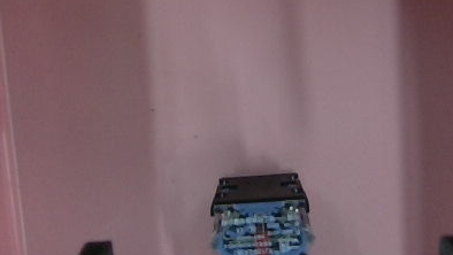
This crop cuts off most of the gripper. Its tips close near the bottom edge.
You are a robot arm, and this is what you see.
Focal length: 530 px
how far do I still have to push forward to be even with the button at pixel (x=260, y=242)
Around 1 inch.
